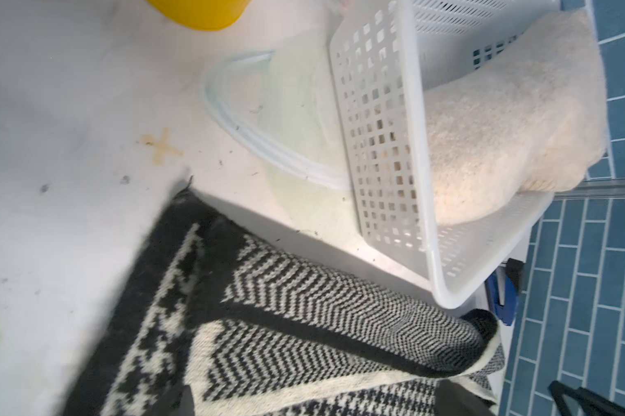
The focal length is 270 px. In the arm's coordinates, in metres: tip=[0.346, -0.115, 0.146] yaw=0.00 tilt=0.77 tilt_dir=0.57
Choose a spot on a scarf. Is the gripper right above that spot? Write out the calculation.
Scarf: at (312, 353)
Where the gripper would land: (201, 295)
Offset right in the picture: about 0.097 m
Offset up in the picture: about -0.071 m
Picture right, in the arm's axes = (cos(yaw), sin(yaw)) = (cos(0.00), sin(0.00)) = (1.000, 0.000)
Picture up, in the arm's axes = (-sin(yaw), cos(yaw)) = (0.000, 1.000)
Move = offset right * picture right + offset up * picture up = 0.097 * (1.000, 0.000) + (-0.071) * (0.000, 1.000) = (0.097, -0.071) m
Goal = tip + move = (0.346, -0.115) + (0.097, -0.071) = (0.443, -0.186) m
Distance to move = sqrt(0.097^2 + (-0.071)^2) = 0.120 m
Lined up (within 0.02 m)? 0.120 >= 0.02, so no
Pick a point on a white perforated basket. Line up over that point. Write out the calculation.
White perforated basket: at (379, 140)
Where the gripper would land: (201, 295)
Offset right in the picture: about 0.119 m
Offset up in the picture: about 0.104 m
Picture right, in the arm's axes = (cos(yaw), sin(yaw)) = (cos(0.00), sin(0.00)) = (1.000, 0.000)
Picture up, in the arm's axes = (-sin(yaw), cos(yaw)) = (0.000, 1.000)
Move = offset right * picture right + offset up * picture up = 0.119 * (1.000, 0.000) + 0.104 * (0.000, 1.000) = (0.119, 0.104) m
Goal = tip + move = (0.346, -0.115) + (0.119, 0.104) = (0.465, -0.011) m
Distance to move = sqrt(0.119^2 + 0.104^2) = 0.158 m
Lined up before moving (within 0.02 m)? 0.158 >= 0.02, so no
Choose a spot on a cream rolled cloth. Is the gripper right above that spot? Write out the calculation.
Cream rolled cloth: at (504, 111)
Where the gripper would land: (201, 295)
Offset right in the picture: about 0.250 m
Offset up in the picture: about 0.140 m
Picture right, in the arm's axes = (cos(yaw), sin(yaw)) = (cos(0.00), sin(0.00)) = (1.000, 0.000)
Picture up, in the arm's axes = (-sin(yaw), cos(yaw)) = (0.000, 1.000)
Move = offset right * picture right + offset up * picture up = 0.250 * (1.000, 0.000) + 0.140 * (0.000, 1.000) = (0.250, 0.140) m
Goal = tip + move = (0.346, -0.115) + (0.250, 0.140) = (0.596, 0.025) m
Distance to move = sqrt(0.250^2 + 0.140^2) = 0.287 m
Lined up (within 0.02 m)? 0.287 >= 0.02, so no
